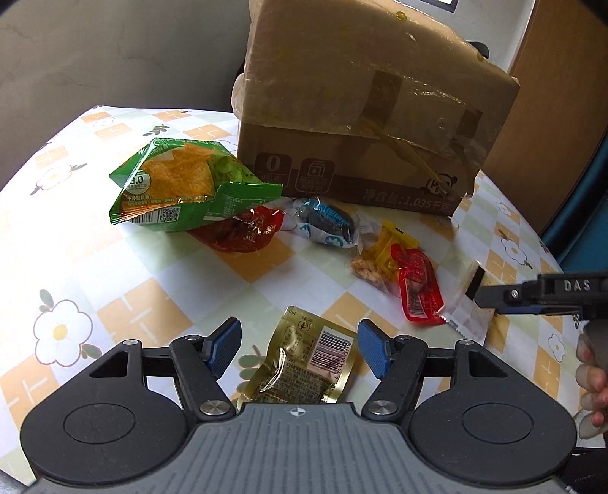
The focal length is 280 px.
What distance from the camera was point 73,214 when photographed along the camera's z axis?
8.45 inches

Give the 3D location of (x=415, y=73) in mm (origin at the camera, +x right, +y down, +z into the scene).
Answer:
(96, -152, 189)

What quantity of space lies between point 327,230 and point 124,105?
1.16 m

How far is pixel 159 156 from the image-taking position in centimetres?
18.0

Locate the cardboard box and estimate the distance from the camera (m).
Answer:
(360, 129), 0.229 m

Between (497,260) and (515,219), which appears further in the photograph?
(515,219)

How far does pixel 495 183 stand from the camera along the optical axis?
609mm

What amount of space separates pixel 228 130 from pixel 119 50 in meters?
0.89

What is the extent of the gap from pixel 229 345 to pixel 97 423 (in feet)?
0.24

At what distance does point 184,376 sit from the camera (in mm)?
72

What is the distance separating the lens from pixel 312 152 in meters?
0.24

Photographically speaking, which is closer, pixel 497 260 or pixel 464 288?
pixel 464 288

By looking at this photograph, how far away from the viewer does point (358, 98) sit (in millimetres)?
207

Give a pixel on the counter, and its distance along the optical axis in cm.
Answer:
(125,274), 19.2 cm

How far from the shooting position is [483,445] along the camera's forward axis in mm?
40

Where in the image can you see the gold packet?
(304, 365)

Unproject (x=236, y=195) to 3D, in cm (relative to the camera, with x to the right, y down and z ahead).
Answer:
(-4.8, -4.5, 20.5)

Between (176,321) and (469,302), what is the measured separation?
261mm

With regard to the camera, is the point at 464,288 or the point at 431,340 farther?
the point at 464,288

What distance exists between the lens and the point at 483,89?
19.5 centimetres
